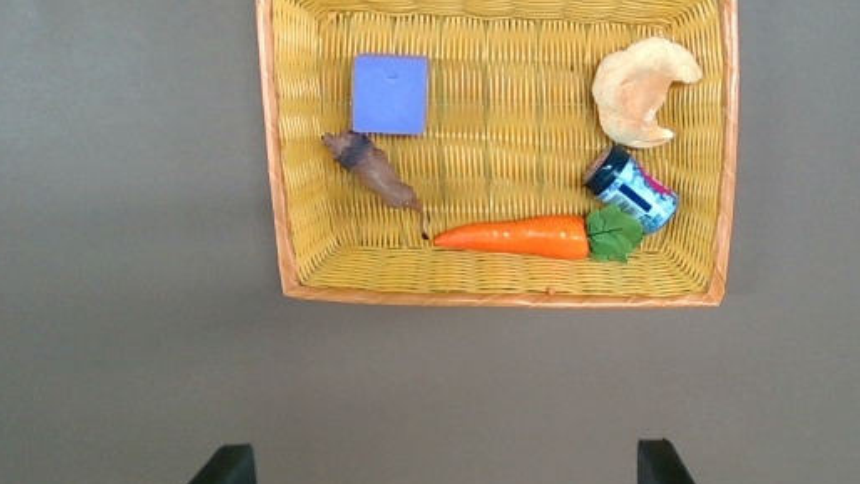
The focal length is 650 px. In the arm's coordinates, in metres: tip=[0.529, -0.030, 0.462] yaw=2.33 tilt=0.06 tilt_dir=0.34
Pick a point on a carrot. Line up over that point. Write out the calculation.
Carrot: at (549, 236)
Going straight down, the gripper lands at: (488, 194)
Gap right in the image ≈ 0.055 m
Gap up in the image ≈ -0.036 m
Image right, in the arm's axes = (cos(yaw), sin(yaw)) = (cos(2.33), sin(2.33)) = (-0.688, 0.725)
Image up, in the arm's axes = (-sin(yaw), cos(yaw)) = (-0.725, -0.688)
Move = gap right · image right + gap up · image up = 0.055 · (-0.688, 0.725) + (-0.036) · (-0.725, -0.688) = (-0.012, 0.065) m
New position = tip + move = (0.529, -0.030) + (-0.012, 0.065) = (0.517, 0.035) m
Distance to move = √((-0.012)² + 0.065²) = 0.066 m
Lined up already (within 0.02 m)? 0.066 ≥ 0.02, so no
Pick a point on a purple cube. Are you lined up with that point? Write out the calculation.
Purple cube: at (390, 94)
Going straight down, the gripper lands at: (488, 194)
Gap right in the image ≈ -0.078 m
Gap up in the image ≈ 0.093 m
Image right, in the arm's axes = (cos(yaw), sin(yaw)) = (cos(2.33), sin(2.33)) = (-0.688, 0.725)
Image up, in the arm's axes = (-sin(yaw), cos(yaw)) = (-0.725, -0.688)
Move = gap right · image right + gap up · image up = -0.078 · (-0.688, 0.725) + 0.093 · (-0.725, -0.688) = (-0.014, -0.121) m
New position = tip + move = (0.529, -0.030) + (-0.014, -0.121) = (0.515, -0.151) m
Distance to move = √((-0.014)² + (-0.121)²) = 0.122 m
Lined up (within 0.02 m)? 0.122 ≥ 0.02, so no
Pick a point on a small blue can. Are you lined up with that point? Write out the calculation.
Small blue can: at (616, 180)
Going straight down, the gripper lands at: (488, 194)
Gap right in the image ≈ 0.113 m
Gap up in the image ≈ 0.017 m
Image right, in the arm's axes = (cos(yaw), sin(yaw)) = (cos(2.33), sin(2.33)) = (-0.688, 0.725)
Image up, in the arm's axes = (-sin(yaw), cos(yaw)) = (-0.725, -0.688)
Move = gap right · image right + gap up · image up = 0.113 · (-0.688, 0.725) + 0.017 · (-0.725, -0.688) = (-0.090, 0.070) m
New position = tip + move = (0.529, -0.030) + (-0.090, 0.070) = (0.439, 0.040) m
Distance to move = √((-0.090)² + 0.070²) = 0.114 m
Lined up (within 0.02 m)? 0.114 ≥ 0.02, so no
